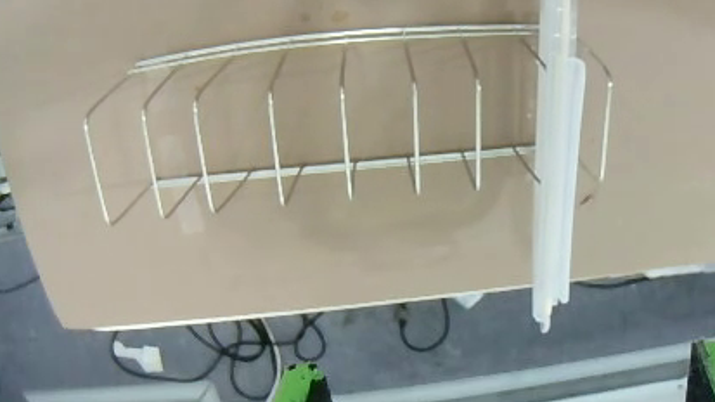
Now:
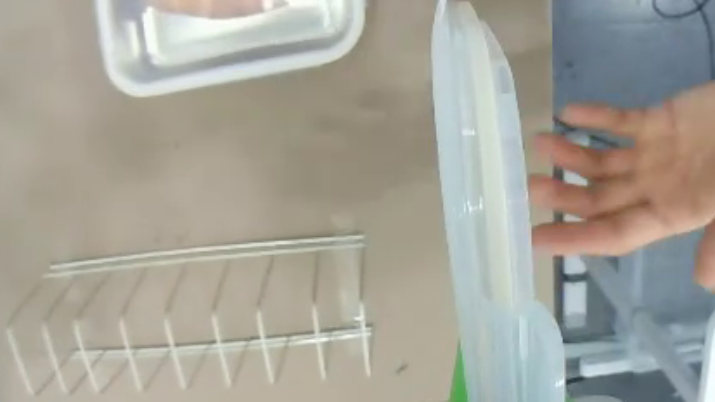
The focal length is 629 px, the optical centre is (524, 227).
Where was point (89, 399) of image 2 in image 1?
[166, 248]
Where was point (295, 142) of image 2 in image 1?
out of view
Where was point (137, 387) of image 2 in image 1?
[238, 226]
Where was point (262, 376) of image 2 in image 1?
[412, 206]
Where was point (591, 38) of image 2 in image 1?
out of view
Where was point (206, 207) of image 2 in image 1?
out of view
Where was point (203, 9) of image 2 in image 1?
out of view
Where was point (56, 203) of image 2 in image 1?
out of view
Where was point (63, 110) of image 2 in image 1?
out of view
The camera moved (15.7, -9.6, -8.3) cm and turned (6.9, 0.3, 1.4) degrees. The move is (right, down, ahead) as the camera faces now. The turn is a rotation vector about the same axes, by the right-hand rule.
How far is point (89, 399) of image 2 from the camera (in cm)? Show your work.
Match in image 1: (166, 248)
Lens distortion: too large to triangulate
Depth by eye ≈ 49.7 cm
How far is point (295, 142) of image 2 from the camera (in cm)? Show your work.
Match in image 1: out of view, so can't triangulate
Depth by eye ≈ 47.0 cm
